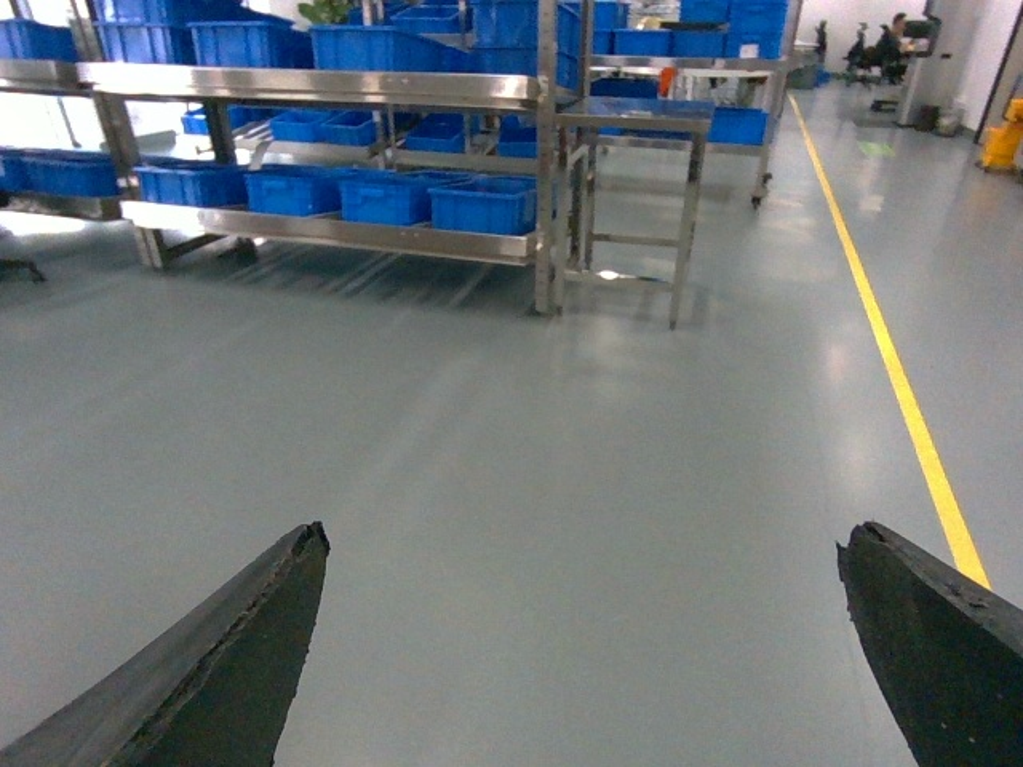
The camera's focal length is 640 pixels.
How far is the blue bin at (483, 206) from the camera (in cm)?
244.9
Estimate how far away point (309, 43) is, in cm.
254.0
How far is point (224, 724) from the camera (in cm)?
7.2
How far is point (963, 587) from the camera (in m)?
0.084
